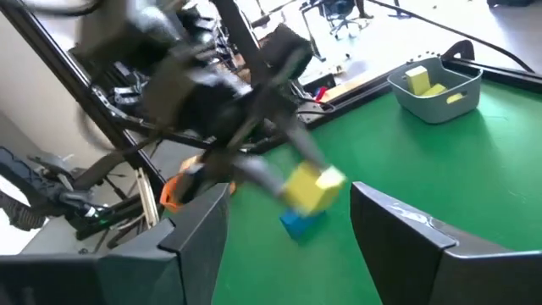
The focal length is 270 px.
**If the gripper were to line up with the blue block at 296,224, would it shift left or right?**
right

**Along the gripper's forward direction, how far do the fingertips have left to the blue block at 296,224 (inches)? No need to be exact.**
9 inches

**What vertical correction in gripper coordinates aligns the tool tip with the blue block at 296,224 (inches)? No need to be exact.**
down: 7 inches

